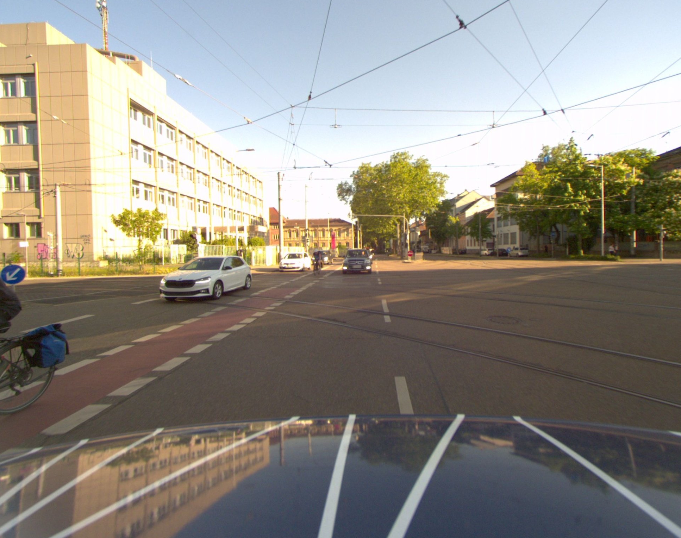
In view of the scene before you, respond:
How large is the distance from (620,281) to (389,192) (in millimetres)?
36261

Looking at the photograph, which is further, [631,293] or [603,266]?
[603,266]

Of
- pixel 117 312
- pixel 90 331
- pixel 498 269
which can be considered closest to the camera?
pixel 90 331

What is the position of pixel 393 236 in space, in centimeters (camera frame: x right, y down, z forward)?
(1036, -624, 6084)

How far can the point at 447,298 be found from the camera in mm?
9897

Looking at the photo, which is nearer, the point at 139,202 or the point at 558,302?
the point at 558,302

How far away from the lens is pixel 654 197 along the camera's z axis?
33151mm

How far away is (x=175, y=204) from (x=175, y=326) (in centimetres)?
4423

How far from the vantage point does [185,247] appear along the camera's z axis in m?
34.8

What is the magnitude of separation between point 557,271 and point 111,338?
824 inches

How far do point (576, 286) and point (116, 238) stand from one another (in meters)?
40.4

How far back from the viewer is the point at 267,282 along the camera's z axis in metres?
17.1

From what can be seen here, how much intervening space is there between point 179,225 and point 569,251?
5530 cm

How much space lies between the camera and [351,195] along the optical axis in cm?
7400

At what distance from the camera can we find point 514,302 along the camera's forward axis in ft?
29.4

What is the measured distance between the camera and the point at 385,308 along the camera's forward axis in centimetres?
851

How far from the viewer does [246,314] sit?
867cm

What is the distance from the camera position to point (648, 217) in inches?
1301

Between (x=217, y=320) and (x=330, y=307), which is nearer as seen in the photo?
(x=217, y=320)

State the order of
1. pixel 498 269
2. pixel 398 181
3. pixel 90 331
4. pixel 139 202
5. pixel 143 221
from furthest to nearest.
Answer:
pixel 398 181 → pixel 139 202 → pixel 143 221 → pixel 498 269 → pixel 90 331

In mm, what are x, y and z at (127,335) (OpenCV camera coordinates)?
(-4496, 1397, 7057)

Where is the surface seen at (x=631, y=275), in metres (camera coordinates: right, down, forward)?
(14.45, 0.29, 15.33)

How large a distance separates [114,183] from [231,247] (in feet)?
48.0
